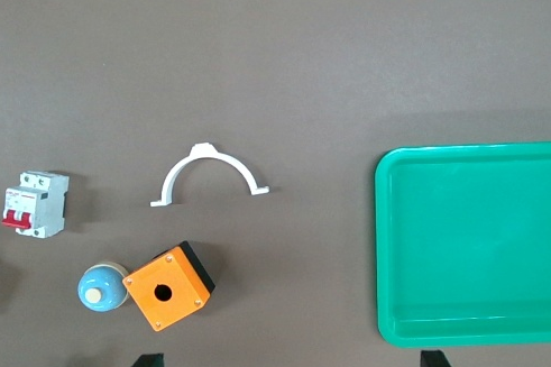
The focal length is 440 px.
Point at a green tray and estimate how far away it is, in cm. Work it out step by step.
Location: (506, 239)
Edges: (505, 143), (513, 342)
Size in pixels = √((513 − 505)² + (342 − 143)²) = 199 px
Real size ≈ 26.1 cm
Distance from the camera = focal length × real size / size in pixels = 440 × 26.1 / 199 = 57.7 cm
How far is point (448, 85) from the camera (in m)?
0.545
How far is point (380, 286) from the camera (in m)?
0.566
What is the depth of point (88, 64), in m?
0.541
